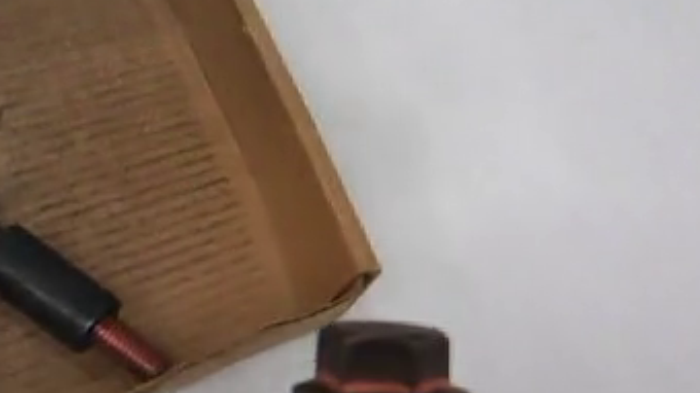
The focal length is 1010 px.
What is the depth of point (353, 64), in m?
0.313
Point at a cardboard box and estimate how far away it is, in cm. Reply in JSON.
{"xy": [7, 9], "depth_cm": 29.0}
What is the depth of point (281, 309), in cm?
28.0
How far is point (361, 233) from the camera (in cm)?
25.0
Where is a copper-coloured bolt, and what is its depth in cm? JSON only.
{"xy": [21, 266], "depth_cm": 25.1}
